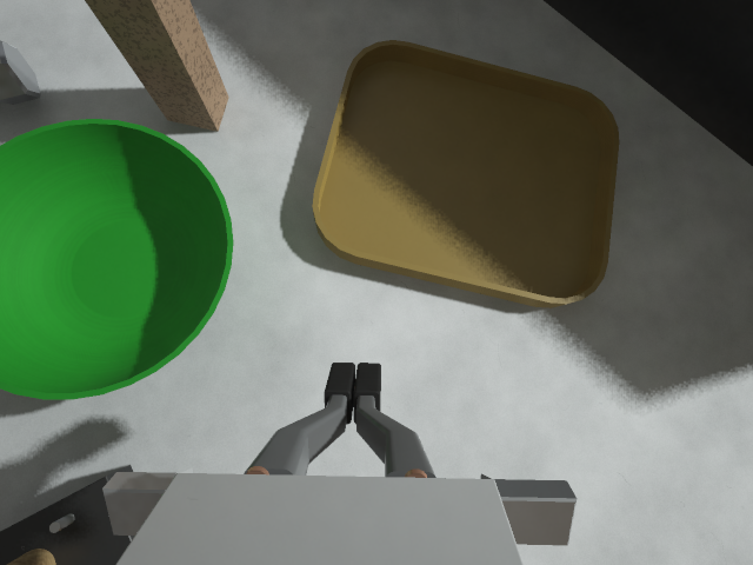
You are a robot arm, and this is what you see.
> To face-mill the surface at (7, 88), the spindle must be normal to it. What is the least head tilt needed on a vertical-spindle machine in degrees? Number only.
60
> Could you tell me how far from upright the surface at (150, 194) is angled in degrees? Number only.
53
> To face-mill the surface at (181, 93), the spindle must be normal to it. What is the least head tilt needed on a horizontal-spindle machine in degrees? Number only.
0
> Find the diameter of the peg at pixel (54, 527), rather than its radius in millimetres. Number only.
5
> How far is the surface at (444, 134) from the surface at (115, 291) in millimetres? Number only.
237
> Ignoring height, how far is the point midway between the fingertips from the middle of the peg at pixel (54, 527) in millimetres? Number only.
153
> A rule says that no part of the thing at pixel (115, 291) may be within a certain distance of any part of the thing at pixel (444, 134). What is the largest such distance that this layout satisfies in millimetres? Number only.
51
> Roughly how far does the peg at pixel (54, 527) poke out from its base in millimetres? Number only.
11
